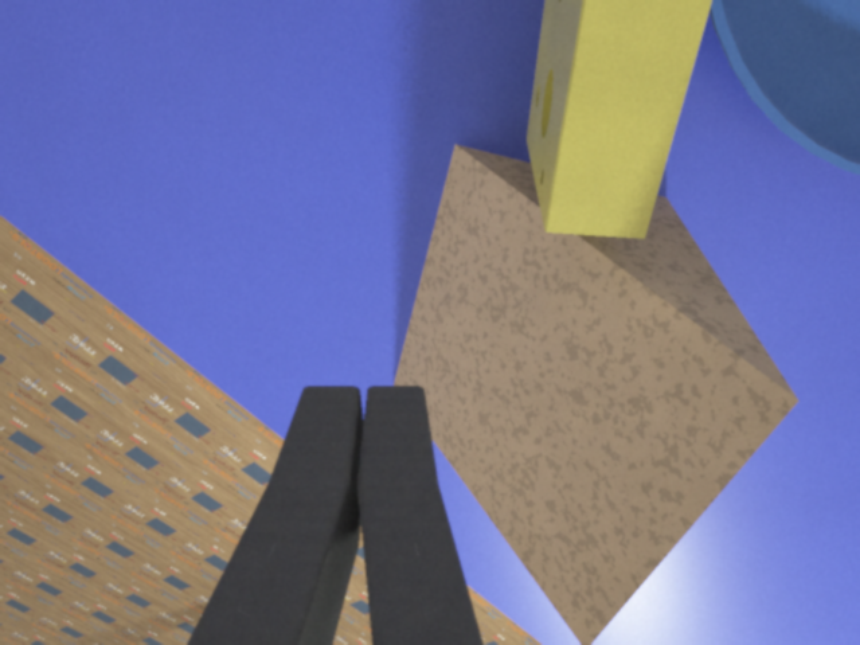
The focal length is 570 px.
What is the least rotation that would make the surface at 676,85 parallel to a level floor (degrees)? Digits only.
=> 0
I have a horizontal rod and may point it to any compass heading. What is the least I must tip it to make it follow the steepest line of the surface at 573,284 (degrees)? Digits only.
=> 53
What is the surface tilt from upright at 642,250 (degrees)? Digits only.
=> 0
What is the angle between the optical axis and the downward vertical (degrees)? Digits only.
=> 36
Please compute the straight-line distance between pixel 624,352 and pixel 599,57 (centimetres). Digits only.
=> 7
